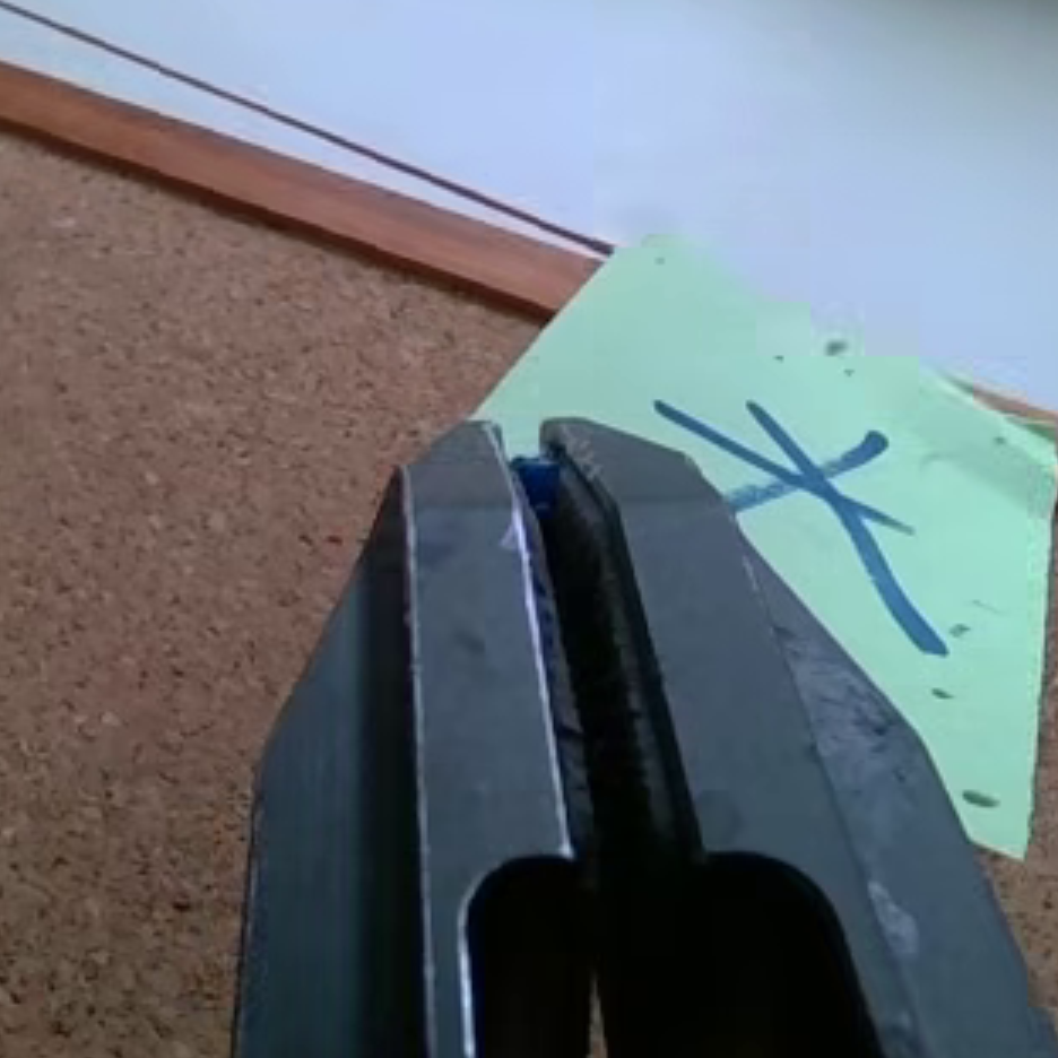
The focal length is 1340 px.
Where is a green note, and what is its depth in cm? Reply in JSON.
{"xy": [815, 530], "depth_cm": 18.3}
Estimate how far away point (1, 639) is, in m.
0.179
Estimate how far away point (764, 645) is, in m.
0.068
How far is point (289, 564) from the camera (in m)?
0.189
